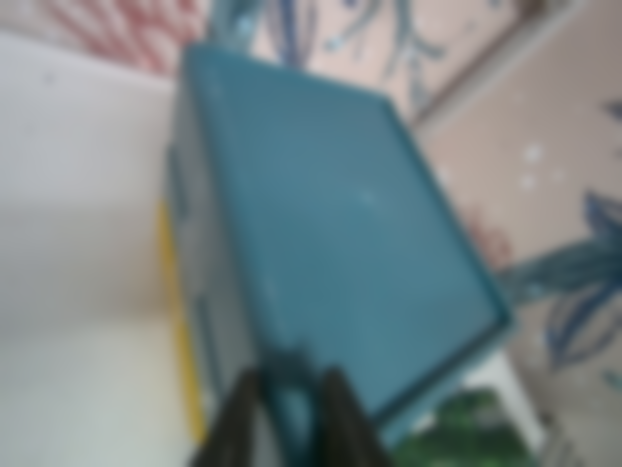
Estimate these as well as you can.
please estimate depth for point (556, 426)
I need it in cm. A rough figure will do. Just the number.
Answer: 61
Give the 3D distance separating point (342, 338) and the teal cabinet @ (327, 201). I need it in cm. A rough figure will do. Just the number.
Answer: 7
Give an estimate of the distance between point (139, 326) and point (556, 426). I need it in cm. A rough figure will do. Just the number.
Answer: 85
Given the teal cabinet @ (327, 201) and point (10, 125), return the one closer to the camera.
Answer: teal cabinet @ (327, 201)
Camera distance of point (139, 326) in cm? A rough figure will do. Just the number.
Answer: 25
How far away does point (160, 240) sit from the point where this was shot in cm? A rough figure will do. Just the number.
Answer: 28
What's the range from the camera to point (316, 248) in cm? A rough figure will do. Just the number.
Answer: 14
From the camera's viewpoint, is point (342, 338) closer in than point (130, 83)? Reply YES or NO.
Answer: YES
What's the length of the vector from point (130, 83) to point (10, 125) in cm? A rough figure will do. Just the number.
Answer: 16
